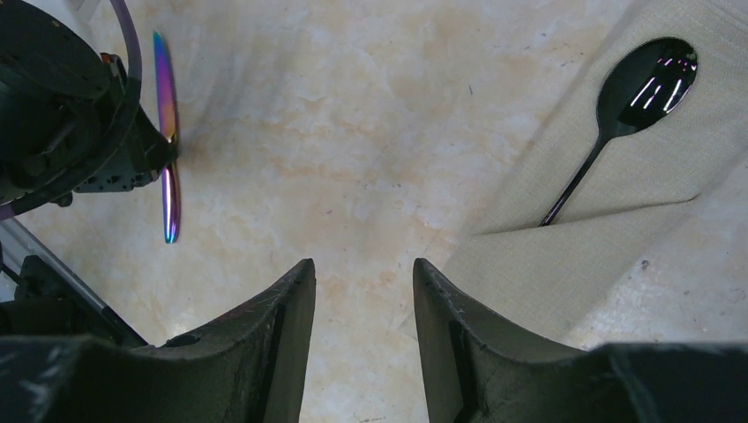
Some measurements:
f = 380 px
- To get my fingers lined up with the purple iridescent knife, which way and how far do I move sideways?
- 209 mm to the left, more or less.
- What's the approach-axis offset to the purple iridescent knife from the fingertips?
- About 270 mm.
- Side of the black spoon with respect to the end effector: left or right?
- Looks like right.
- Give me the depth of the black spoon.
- 211 mm or so.
